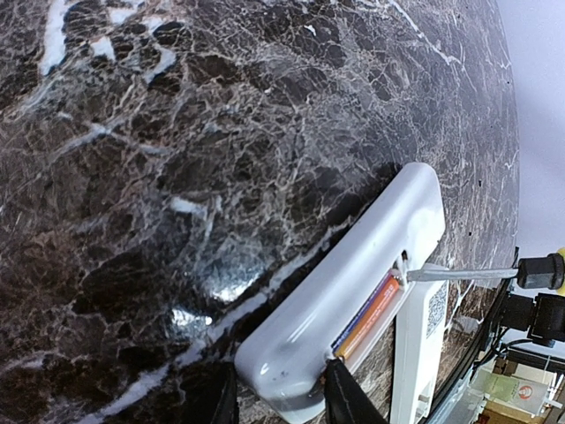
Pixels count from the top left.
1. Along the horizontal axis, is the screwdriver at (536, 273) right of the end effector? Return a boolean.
true
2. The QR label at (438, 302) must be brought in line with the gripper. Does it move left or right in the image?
left
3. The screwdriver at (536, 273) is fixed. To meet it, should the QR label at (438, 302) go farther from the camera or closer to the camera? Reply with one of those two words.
closer
